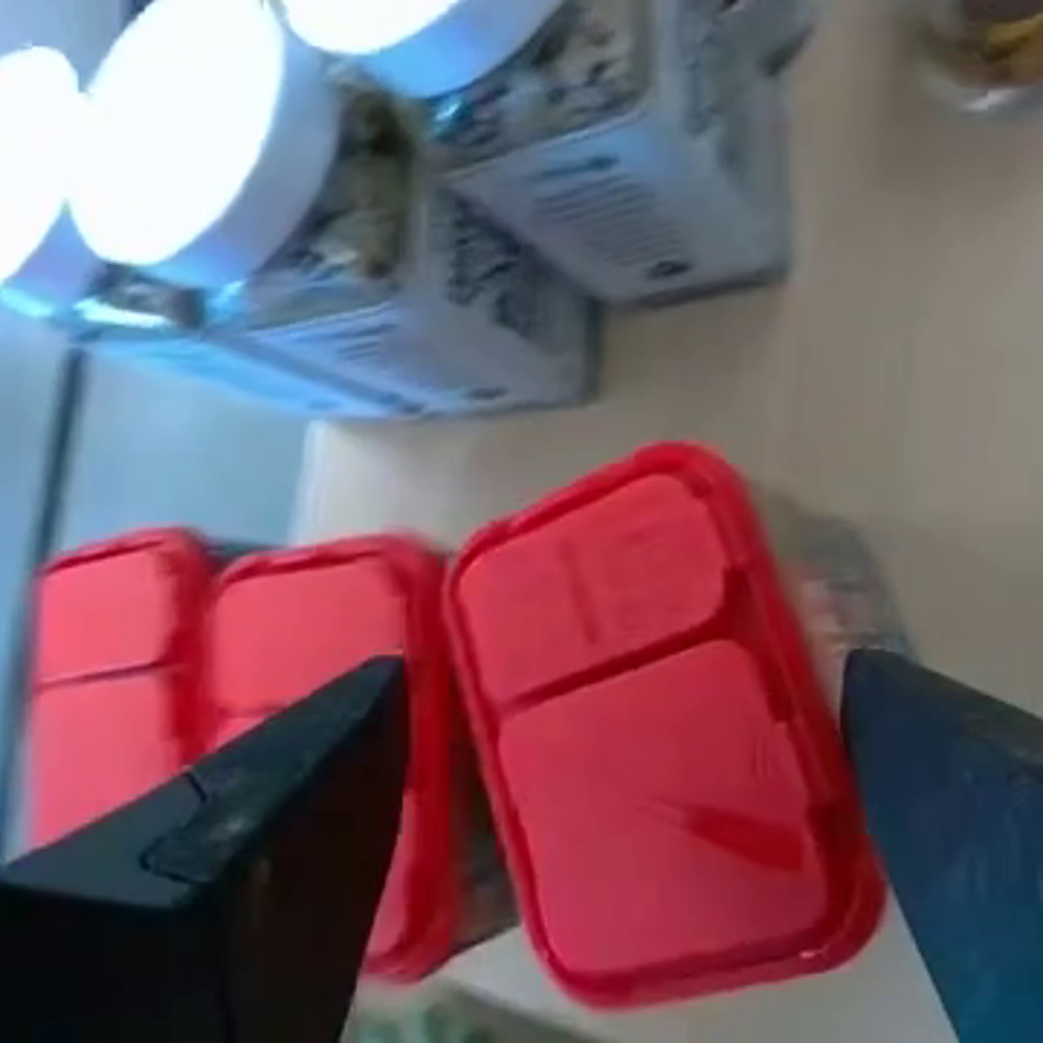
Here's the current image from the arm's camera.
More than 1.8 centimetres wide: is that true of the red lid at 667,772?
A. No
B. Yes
B
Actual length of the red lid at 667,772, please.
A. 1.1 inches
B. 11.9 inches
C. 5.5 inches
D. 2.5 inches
D
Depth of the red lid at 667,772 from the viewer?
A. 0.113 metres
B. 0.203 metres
A
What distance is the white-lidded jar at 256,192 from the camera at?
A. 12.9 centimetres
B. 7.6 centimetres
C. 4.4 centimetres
A
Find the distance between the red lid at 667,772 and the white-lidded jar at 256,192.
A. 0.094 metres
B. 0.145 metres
A
